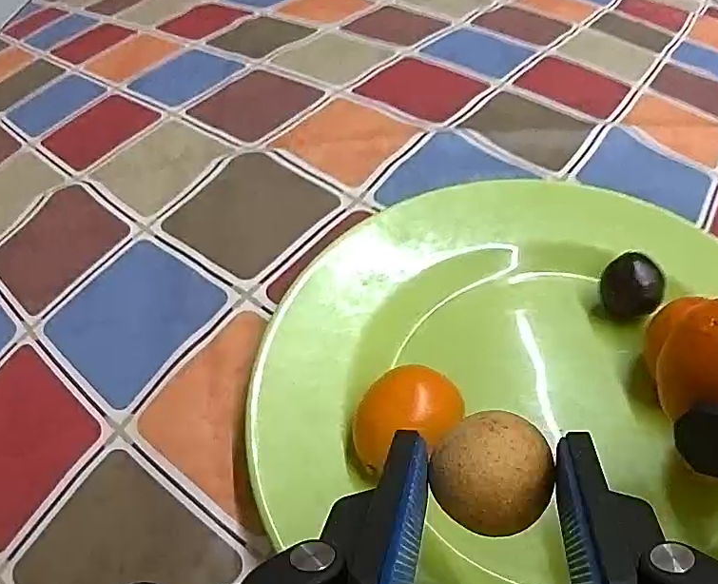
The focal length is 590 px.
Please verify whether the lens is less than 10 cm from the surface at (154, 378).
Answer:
no
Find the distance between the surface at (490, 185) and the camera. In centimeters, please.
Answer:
The camera is 25.1 cm from the surface at (490, 185).
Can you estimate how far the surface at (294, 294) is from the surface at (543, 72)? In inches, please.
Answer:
~10.4 in
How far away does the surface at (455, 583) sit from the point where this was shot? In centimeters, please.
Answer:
15.1 cm, roughly.
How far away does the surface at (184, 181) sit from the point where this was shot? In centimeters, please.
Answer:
Looks like 29.9 cm.
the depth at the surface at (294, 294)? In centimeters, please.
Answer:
Close to 21.3 cm.
